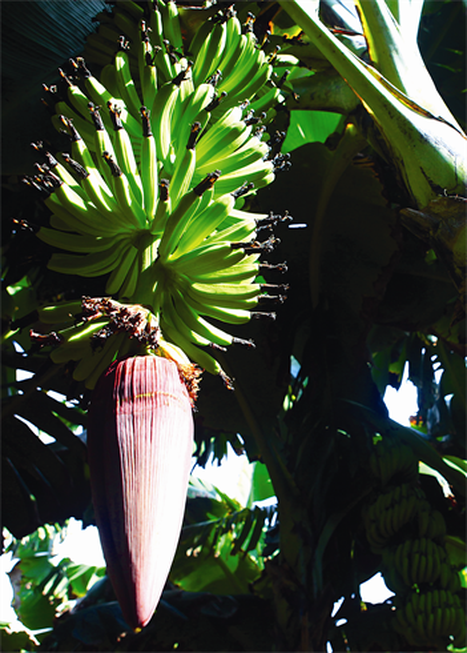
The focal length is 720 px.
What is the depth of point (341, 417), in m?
3.207
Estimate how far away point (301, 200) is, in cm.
329.6
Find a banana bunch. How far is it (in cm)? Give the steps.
Position in the image: (422, 564)
Edge pixels: (385, 549), (459, 581)
Span in the image = sqrt((459 - 385)^2 + (581 - 549)^2) = 81 px
Physical span: about 32.0 cm
Depth = focal length * physical span / span in the image = 720 * 32.0 / 81 = 284.4 cm
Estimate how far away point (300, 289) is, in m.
3.559
